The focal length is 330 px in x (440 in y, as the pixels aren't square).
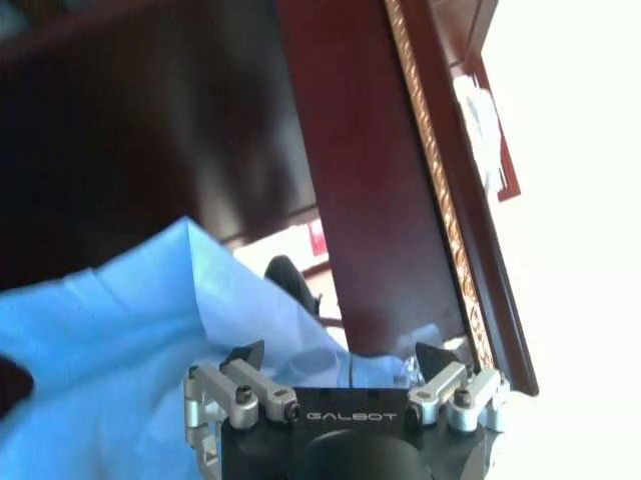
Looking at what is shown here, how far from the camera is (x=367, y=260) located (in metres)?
0.35

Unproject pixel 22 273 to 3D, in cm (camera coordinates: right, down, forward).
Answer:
(-59.3, 4.5, 63.4)

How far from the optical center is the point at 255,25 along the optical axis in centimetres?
46.0

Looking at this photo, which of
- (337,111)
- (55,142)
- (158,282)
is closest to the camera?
(158,282)

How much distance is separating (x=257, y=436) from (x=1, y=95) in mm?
528

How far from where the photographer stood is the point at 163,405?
12.47 inches

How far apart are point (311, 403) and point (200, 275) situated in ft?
0.71

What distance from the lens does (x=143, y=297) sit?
328 mm

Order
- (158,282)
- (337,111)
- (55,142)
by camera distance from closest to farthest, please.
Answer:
(158,282) < (337,111) < (55,142)

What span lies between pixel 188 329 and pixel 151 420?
0.238 ft

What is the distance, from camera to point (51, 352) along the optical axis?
35.1 centimetres

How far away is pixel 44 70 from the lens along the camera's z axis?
0.41m

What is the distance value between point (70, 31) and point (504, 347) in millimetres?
554

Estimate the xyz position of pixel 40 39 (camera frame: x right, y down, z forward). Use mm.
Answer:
(-340, -182, 387)

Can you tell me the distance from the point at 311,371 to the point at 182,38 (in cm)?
36.5

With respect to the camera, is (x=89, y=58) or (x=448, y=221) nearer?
(x=448, y=221)

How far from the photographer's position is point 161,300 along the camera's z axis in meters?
0.34

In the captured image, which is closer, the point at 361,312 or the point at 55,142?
the point at 361,312

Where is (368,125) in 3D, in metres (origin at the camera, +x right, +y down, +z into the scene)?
(0.048, -0.100, 0.370)

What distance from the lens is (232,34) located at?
44.9 centimetres

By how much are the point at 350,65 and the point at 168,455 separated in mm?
363

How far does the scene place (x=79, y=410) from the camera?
13.35 inches

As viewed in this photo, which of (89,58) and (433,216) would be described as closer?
(433,216)
